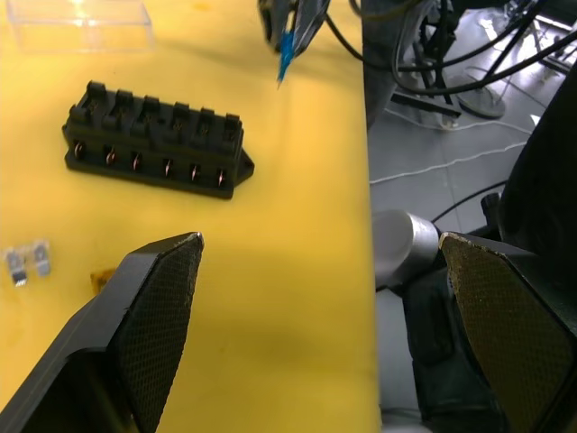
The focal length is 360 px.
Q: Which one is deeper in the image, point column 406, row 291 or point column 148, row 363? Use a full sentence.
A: Of point column 148, row 363 and point column 406, row 291, the one with the larger depth is point column 406, row 291.
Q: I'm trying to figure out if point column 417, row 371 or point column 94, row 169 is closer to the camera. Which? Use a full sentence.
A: Comparing point column 417, row 371 with point column 94, row 169, the nearer to the camera is point column 94, row 169.
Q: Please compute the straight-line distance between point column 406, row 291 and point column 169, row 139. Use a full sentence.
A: distance from point column 406, row 291 to point column 169, row 139 is roughly 12.3 inches
